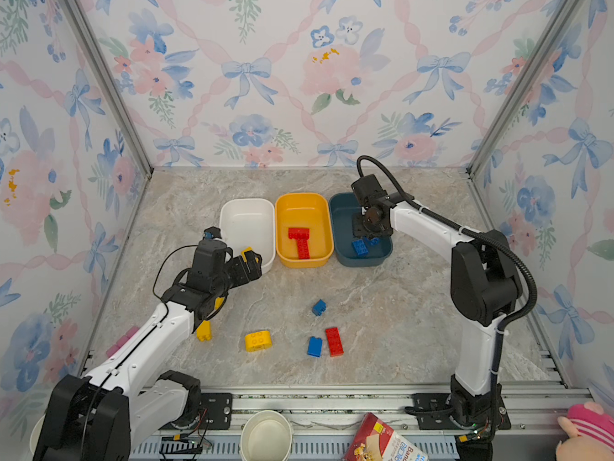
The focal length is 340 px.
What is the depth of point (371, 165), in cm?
126.2
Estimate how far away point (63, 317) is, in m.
0.811
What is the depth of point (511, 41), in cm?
91.5
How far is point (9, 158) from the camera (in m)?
0.641
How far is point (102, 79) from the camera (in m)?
0.954
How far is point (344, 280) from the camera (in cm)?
96.2
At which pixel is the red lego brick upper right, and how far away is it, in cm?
(294, 233), 102.2 cm
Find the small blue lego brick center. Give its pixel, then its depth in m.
(320, 306), 0.890 m
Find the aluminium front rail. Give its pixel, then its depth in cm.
(318, 416), 75.6 cm
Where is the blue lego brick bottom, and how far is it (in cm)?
(314, 349), 83.6 cm
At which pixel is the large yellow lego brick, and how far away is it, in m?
(260, 340), 0.821 m
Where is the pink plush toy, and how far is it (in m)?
(591, 427), 0.683 m
